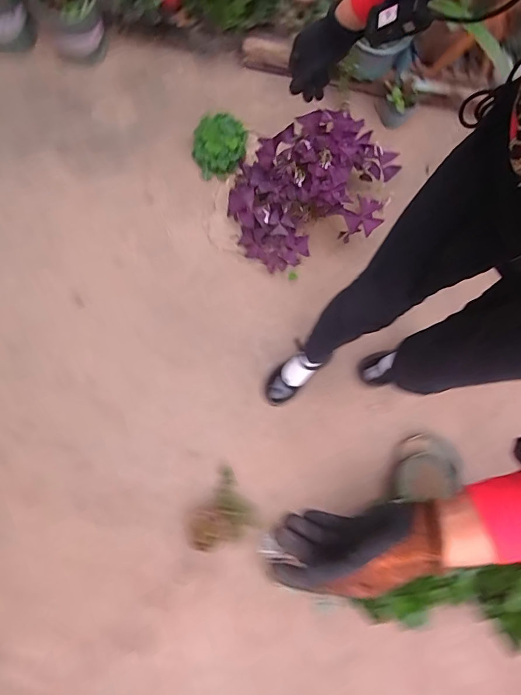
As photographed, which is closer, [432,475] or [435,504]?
[435,504]

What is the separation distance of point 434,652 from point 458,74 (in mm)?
1770

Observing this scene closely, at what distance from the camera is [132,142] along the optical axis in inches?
52.17

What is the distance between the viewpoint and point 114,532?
109.6cm

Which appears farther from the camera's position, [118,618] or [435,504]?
[118,618]

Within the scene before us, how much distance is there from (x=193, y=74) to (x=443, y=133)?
0.86 m

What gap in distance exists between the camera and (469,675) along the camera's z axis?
112.4 centimetres

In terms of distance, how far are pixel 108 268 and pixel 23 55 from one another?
2.681 ft

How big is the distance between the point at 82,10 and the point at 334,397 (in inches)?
54.75

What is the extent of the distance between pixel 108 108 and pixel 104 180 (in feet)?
0.79

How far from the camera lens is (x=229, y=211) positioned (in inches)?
49.99

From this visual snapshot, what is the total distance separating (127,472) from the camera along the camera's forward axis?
44.27 inches

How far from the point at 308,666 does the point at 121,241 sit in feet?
4.37

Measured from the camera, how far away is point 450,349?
2.322ft

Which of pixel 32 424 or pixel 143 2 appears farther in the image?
pixel 143 2

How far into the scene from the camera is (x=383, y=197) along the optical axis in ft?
4.51

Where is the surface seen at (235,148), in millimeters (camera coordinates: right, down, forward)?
(-79, -636, 1299)

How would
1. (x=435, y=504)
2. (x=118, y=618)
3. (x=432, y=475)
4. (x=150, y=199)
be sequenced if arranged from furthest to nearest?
(x=150, y=199), (x=432, y=475), (x=118, y=618), (x=435, y=504)

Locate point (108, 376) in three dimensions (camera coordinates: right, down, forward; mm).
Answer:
(-435, 83, 1169)

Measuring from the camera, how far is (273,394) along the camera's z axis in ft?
3.93

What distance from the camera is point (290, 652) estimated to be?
1.09 meters

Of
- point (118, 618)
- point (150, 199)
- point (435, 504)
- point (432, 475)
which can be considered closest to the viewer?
point (435, 504)

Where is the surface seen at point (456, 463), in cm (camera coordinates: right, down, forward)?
(57.3, 33.9, 119.2)
